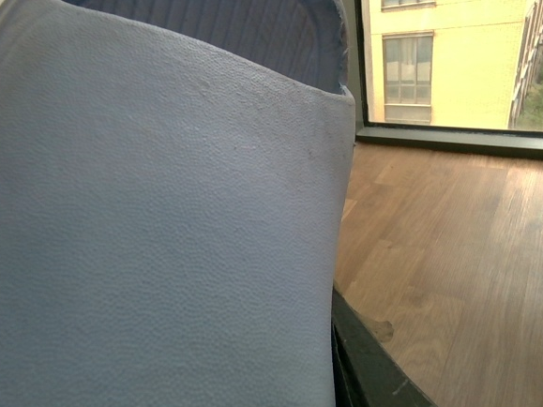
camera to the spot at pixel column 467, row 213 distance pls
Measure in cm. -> ~92.4 centimeters.
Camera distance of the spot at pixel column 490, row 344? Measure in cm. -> ~62.0 centimeters.
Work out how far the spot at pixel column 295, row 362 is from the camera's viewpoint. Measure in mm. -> ~65 millimeters.
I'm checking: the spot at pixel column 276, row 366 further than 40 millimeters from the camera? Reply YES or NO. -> YES.
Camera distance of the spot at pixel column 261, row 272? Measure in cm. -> ~6.7 centimeters.
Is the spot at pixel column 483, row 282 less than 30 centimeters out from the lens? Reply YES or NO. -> NO.
